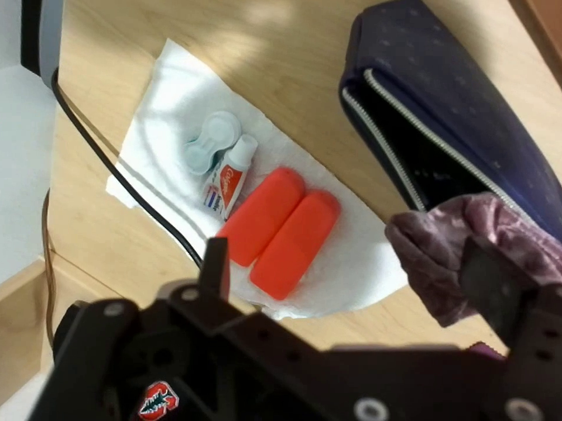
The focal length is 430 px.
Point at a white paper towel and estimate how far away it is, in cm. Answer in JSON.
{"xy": [358, 280], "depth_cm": 37.4}
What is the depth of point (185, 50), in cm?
34.5
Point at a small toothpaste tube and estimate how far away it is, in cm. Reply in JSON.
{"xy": [226, 184], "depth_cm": 37.0}
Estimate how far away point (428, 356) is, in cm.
9.5
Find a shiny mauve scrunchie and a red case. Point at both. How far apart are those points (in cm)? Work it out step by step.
Shiny mauve scrunchie: pixel (440, 258), depth ≈ 17.8 cm
Red case: pixel (294, 245), depth ≈ 36.8 cm
Offset in the image plane ≈ 5.0 cm
Depth offset = 36.8 − 17.8 = 19.0 cm
Straight-line distance = √(offset in the image plane² + depth offset²) = √(5.0² + 19.0²) = 19.6 cm
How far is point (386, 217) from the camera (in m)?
0.346
